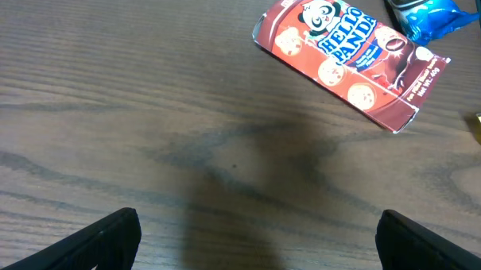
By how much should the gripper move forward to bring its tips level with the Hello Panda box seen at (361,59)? 131 millimeters forward.
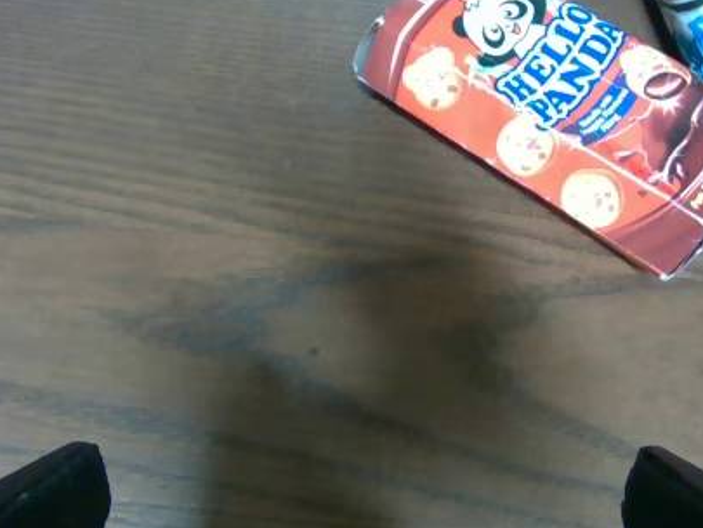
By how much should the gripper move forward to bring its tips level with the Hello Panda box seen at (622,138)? 126 millimeters forward.
